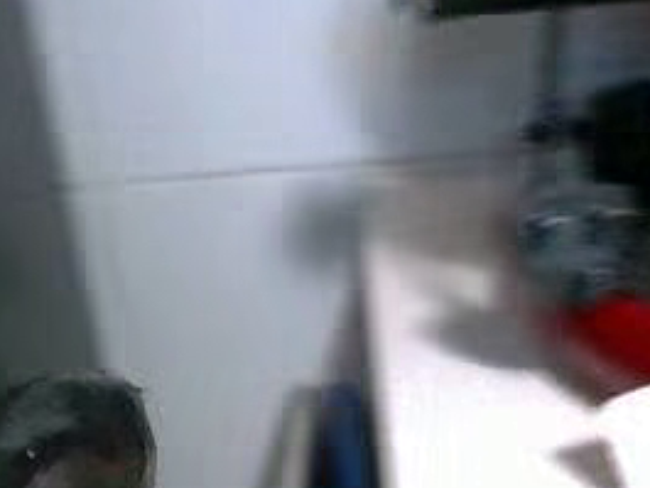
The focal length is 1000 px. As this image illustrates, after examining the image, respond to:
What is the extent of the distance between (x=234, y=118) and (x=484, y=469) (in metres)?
0.278

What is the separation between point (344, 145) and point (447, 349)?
0.548 feet

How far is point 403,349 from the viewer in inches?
17.27

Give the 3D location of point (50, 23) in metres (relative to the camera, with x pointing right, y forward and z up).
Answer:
(-0.143, 0.532, 0.114)

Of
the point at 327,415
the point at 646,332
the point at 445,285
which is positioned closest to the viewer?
the point at 646,332

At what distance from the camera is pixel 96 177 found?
56.5 centimetres

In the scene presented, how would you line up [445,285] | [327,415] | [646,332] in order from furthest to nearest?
[327,415] > [445,285] > [646,332]

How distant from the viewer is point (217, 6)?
53.1cm

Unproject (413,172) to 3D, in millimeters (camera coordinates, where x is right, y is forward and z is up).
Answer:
(50, 564, 39)

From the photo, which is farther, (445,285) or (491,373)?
(445,285)

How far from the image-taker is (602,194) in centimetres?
35.8

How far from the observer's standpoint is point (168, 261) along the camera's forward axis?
585 mm

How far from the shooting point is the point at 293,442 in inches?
23.74

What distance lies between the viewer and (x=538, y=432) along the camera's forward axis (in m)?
0.361

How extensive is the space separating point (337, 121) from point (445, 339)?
16.4cm

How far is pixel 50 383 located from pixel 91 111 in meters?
0.475

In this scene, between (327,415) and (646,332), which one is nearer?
(646,332)

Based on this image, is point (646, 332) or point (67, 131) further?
point (67, 131)

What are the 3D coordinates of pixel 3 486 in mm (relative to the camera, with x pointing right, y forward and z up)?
(-24, 72, -18)

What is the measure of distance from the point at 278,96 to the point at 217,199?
0.227 ft

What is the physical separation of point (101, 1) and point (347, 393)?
262 millimetres

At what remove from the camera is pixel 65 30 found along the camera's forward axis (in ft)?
1.752

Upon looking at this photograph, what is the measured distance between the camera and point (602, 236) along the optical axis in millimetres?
355
